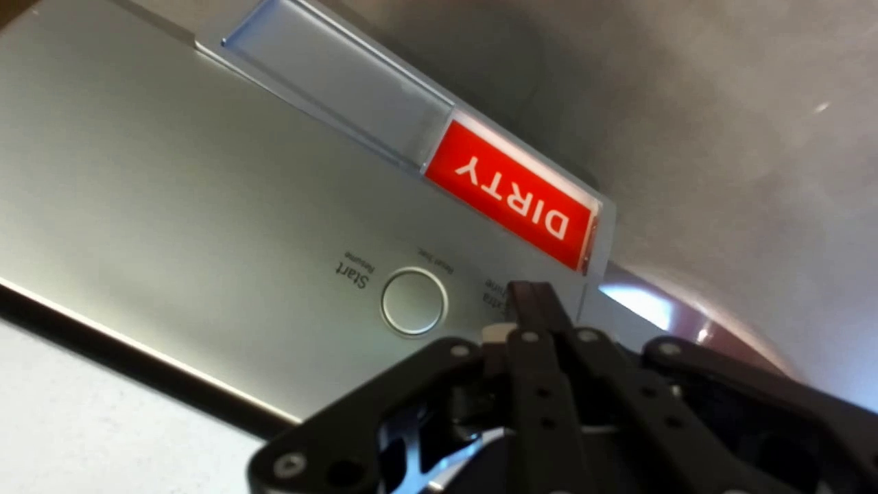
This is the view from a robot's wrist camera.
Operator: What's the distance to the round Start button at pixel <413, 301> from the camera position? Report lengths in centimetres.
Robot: 16.6 centimetres
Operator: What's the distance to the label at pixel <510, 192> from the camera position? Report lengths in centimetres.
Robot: 21.0 centimetres
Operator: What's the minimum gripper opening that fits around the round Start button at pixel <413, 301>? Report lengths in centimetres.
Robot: 2.3 centimetres
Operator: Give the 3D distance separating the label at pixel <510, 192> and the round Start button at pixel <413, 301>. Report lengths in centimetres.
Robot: 7.1 centimetres
